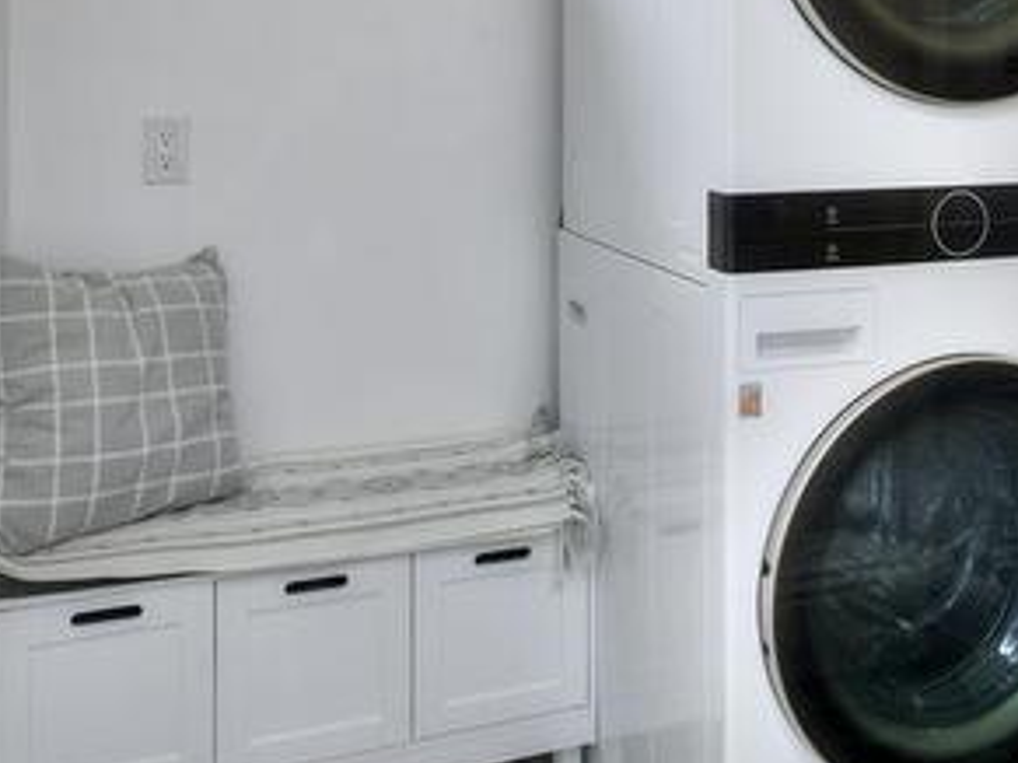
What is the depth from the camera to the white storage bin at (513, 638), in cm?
196.2
